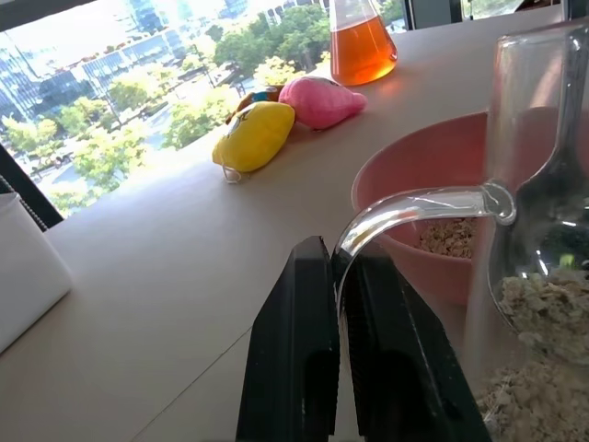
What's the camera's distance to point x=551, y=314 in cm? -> Looks like 9.2 cm.
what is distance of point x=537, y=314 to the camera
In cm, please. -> 9.3 cm or so.
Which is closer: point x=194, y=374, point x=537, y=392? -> Going with point x=537, y=392.
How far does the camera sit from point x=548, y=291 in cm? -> Point x=548, y=291 sits about 9.2 cm away.
